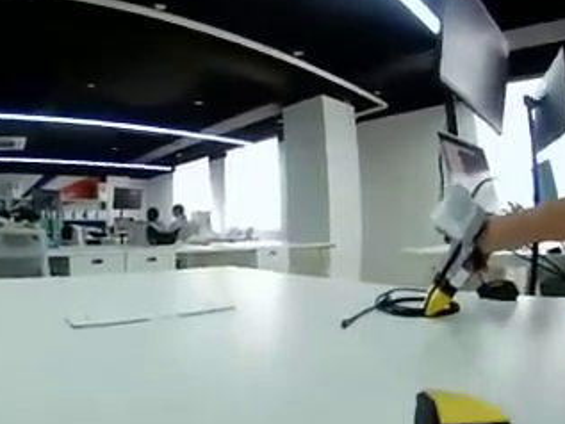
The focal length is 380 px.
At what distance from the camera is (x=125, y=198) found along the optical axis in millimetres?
5517

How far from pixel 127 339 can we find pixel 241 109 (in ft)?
17.163

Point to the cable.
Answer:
(396,305)

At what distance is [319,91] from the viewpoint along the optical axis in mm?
4971

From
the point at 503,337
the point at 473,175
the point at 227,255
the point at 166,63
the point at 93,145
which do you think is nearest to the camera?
the point at 503,337

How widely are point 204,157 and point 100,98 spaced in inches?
92.59

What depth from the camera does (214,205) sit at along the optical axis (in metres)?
6.289

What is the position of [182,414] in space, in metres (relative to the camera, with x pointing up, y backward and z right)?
(-0.156, -0.251, -0.070)

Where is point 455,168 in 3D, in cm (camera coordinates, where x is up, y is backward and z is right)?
(12.0, -94.7, 47.9)

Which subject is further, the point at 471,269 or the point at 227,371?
the point at 471,269

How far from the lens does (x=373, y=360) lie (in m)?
0.388

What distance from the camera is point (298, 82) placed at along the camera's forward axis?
15.286ft

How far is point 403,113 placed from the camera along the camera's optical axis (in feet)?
17.280

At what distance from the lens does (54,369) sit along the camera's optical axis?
300mm

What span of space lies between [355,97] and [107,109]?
348.6cm

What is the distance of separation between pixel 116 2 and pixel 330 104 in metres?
3.057

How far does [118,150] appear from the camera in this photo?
5.991 metres

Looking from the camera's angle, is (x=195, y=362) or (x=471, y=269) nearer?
(x=195, y=362)
